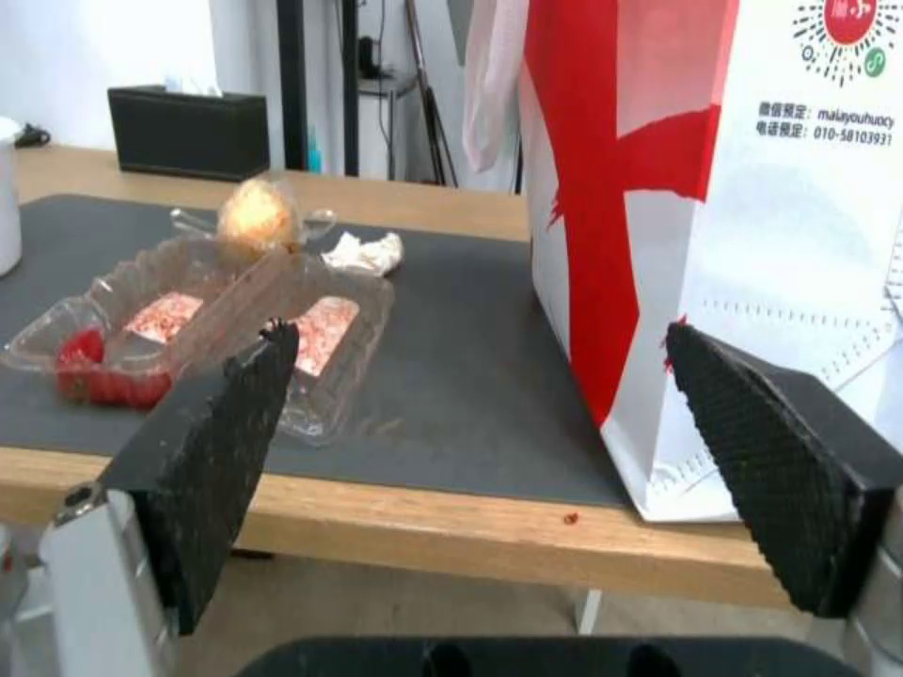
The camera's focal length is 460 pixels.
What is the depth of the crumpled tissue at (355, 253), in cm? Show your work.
True span ~ 9.3 cm
Edges: (322, 253), (402, 255)
Span in pixels = sqrt((402 - 322)**2 + (255 - 253)**2) = 80 px
Depth = focal length * true span / span in pixels = 460 * 9.3 / 80 = 53.5 cm
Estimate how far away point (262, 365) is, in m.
0.108
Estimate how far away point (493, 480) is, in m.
0.283
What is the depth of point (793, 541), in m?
0.083
